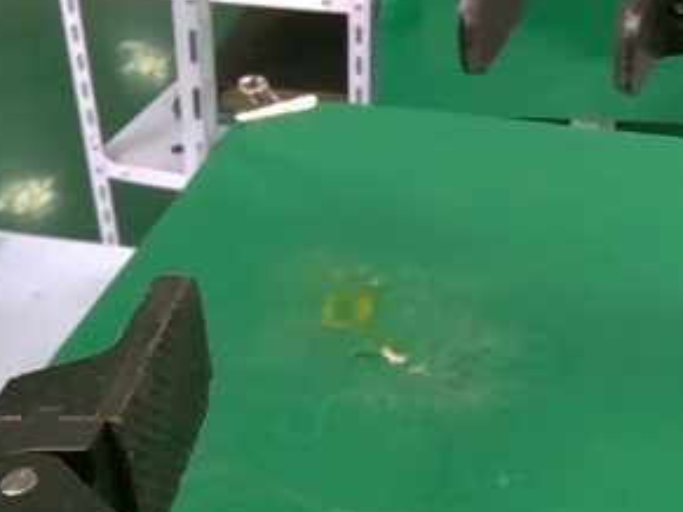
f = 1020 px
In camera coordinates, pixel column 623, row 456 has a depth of 53 centimeters.
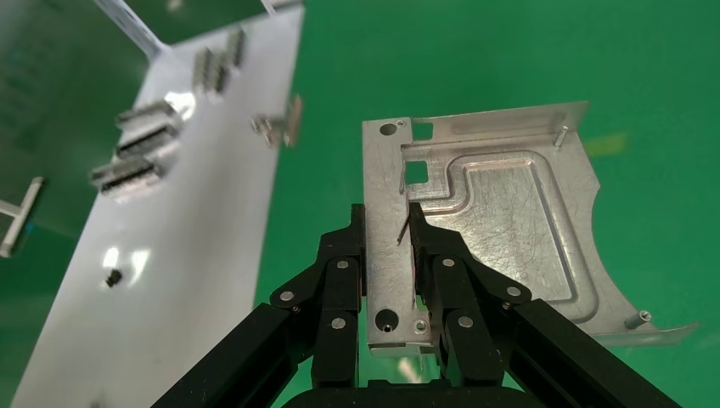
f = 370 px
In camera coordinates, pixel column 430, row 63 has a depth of 43 centimeters.
